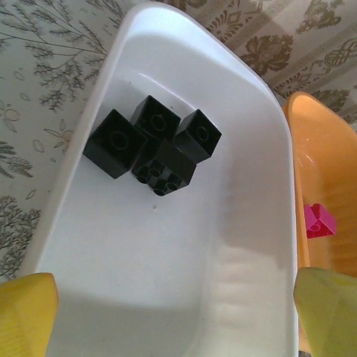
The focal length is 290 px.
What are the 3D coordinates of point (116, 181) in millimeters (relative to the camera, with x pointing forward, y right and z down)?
(202, -44, 2)

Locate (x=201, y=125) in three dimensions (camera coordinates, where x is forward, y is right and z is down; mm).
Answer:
(243, 19, -44)

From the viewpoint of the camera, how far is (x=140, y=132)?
19.8cm

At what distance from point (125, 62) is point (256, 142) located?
0.134 meters

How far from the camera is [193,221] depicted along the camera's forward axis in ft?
0.776

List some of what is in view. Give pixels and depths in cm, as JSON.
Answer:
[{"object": "white tray", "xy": [242, 245], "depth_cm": 23.3}]

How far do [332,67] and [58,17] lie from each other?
337 mm

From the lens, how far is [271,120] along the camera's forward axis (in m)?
0.256

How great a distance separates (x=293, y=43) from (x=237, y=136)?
166mm

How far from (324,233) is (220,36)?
0.255 metres

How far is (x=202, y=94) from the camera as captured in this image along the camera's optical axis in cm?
25.9

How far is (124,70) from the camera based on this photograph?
0.744 feet

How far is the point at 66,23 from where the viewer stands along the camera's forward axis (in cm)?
22.0

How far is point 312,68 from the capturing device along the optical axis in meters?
0.386

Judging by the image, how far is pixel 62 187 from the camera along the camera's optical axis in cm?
11.6

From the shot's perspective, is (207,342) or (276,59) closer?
(207,342)

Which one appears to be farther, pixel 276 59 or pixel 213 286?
pixel 276 59
